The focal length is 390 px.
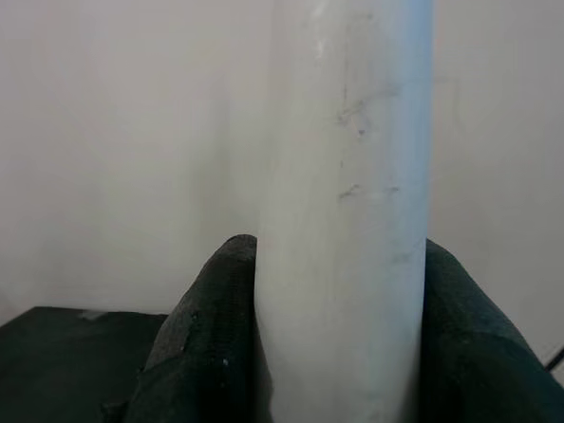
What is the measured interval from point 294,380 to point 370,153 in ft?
0.131

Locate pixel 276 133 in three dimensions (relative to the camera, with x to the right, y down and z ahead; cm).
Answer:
(-0.1, -1.3, 6.3)

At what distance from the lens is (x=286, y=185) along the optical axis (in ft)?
0.213

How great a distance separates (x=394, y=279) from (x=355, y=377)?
1.7 cm

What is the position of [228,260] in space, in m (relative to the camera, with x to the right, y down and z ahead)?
(-0.011, 0.010, 0.079)

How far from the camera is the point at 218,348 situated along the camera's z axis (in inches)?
2.32

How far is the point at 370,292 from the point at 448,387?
0.058ft

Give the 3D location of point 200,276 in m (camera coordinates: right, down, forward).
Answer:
(-0.017, 0.013, 0.078)

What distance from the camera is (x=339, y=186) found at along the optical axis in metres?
0.062

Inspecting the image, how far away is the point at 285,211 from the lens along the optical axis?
0.065 metres

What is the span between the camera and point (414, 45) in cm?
6.1

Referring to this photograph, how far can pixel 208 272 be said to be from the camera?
78 millimetres

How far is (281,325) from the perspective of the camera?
6.5 centimetres

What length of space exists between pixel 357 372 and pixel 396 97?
4.5 centimetres

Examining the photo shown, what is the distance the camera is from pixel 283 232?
0.065 m

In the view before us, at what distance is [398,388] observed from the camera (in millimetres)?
61
